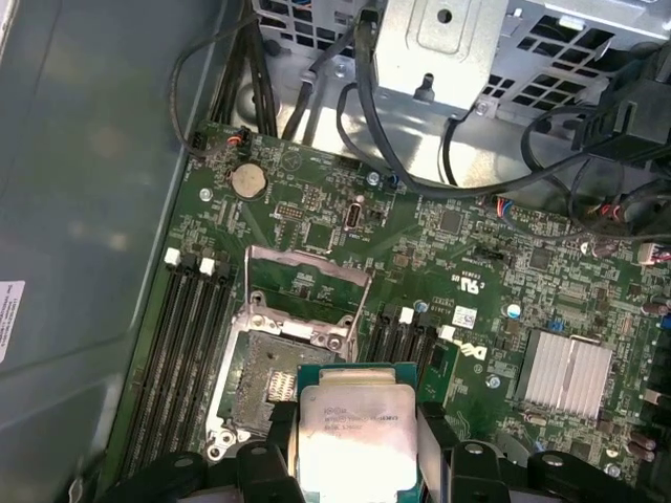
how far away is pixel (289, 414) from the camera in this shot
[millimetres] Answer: 140 mm
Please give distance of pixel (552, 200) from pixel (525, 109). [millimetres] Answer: 60 mm
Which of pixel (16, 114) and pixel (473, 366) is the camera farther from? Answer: pixel (473, 366)
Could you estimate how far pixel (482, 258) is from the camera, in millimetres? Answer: 248 mm
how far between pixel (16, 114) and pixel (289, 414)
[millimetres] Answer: 122 mm
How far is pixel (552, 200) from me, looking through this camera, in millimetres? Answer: 262 mm
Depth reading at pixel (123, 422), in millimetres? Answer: 243 mm
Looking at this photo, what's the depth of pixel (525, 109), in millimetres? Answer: 261 mm
